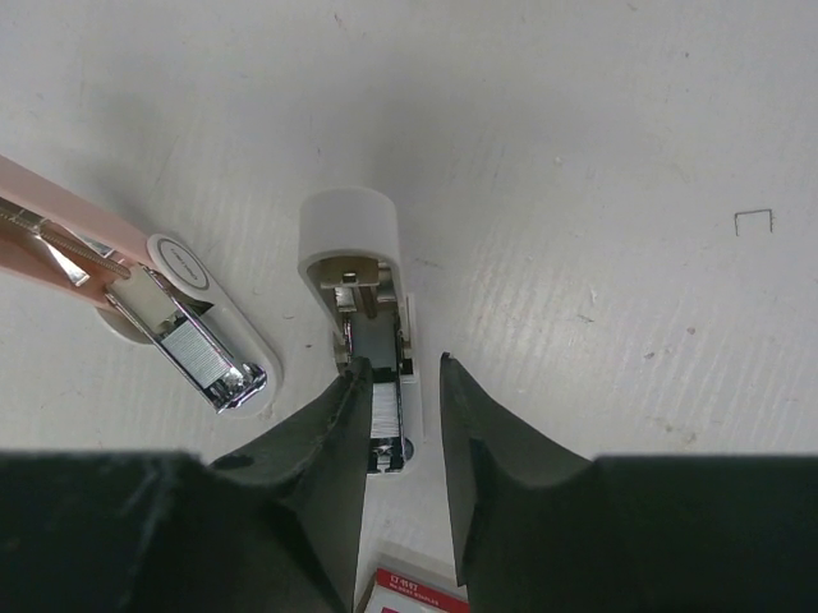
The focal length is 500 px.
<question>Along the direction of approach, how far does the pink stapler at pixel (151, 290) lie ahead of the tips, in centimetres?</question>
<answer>2.0cm.</answer>
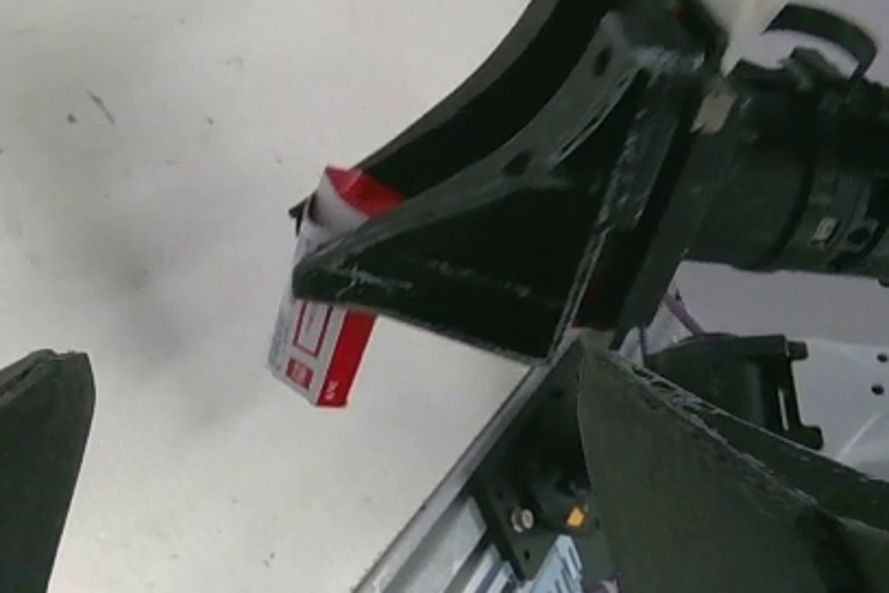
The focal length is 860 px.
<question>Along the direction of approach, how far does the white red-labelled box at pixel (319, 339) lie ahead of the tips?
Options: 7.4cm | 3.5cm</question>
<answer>7.4cm</answer>
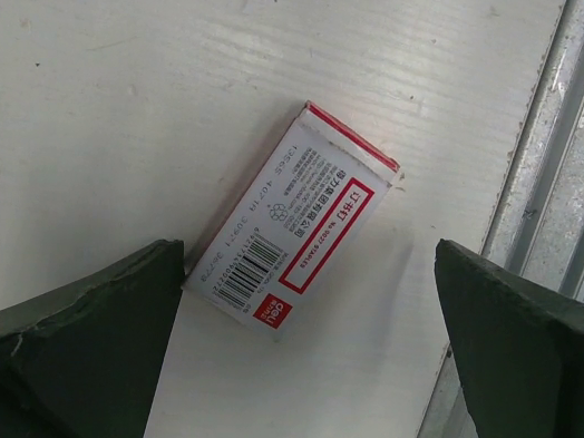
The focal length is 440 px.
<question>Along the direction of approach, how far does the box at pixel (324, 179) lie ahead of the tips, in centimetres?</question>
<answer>1.2cm.</answer>
